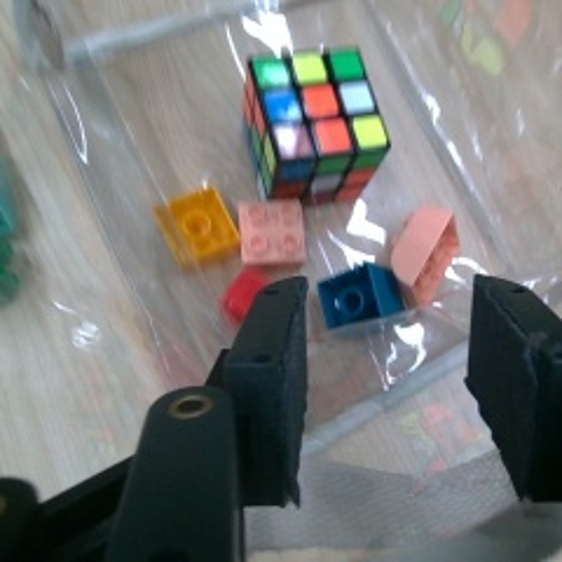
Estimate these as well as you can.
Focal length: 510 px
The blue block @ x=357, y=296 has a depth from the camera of 25.4 cm.
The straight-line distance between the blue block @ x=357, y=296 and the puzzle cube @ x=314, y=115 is 8.8 cm.
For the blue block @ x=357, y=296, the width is 2.7 cm.
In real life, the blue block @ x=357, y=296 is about 4.0 cm long.
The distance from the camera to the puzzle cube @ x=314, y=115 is 23.1 cm.
